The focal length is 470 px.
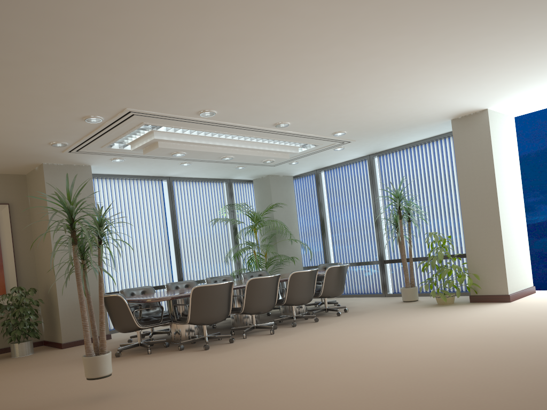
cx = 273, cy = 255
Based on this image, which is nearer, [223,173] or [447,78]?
[447,78]

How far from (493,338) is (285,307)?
414 cm

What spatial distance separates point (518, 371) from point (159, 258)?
7.56 meters

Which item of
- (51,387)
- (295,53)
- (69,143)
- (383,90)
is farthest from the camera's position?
(69,143)

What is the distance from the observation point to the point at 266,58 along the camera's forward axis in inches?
181

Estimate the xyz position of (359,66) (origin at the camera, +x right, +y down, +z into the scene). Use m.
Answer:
(0.92, -2.02, 5.06)

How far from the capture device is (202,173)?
33.0 feet

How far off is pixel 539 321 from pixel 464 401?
3095 mm

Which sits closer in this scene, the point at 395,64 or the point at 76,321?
the point at 395,64

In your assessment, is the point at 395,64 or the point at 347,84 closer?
the point at 395,64

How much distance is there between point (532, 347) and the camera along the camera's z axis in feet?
14.4

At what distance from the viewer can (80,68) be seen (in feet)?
14.3

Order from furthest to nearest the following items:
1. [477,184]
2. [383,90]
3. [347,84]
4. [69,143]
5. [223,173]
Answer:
[223,173] > [477,184] > [69,143] > [383,90] > [347,84]

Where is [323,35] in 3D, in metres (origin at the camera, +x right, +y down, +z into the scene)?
(0.45, -1.97, 4.23)

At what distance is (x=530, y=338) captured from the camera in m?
4.77

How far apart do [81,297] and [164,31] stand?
2384 mm

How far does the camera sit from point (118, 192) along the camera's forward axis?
9.32 m

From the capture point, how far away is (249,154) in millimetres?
7928

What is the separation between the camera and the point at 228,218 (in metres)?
11.1

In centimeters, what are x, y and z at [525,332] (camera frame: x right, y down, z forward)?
(273, 84, 509)

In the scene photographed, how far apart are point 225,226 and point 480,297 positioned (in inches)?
228

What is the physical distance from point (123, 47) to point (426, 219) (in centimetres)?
691

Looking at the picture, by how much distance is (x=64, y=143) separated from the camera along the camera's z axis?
6.64 meters
